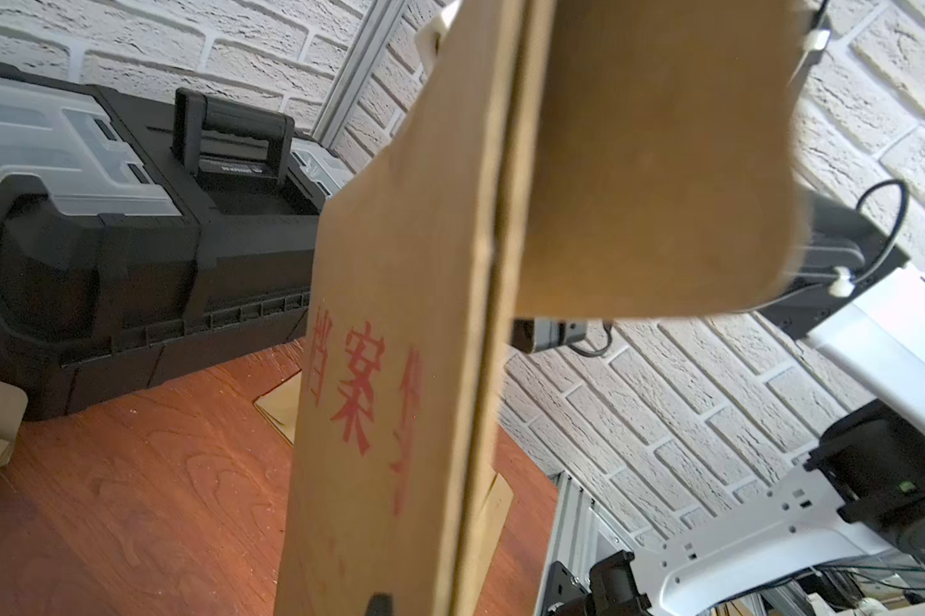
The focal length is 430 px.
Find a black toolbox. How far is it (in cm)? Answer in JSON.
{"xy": [117, 220], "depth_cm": 28.4}
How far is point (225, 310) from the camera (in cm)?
39.0
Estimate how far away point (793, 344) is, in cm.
59.8
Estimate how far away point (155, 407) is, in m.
0.415
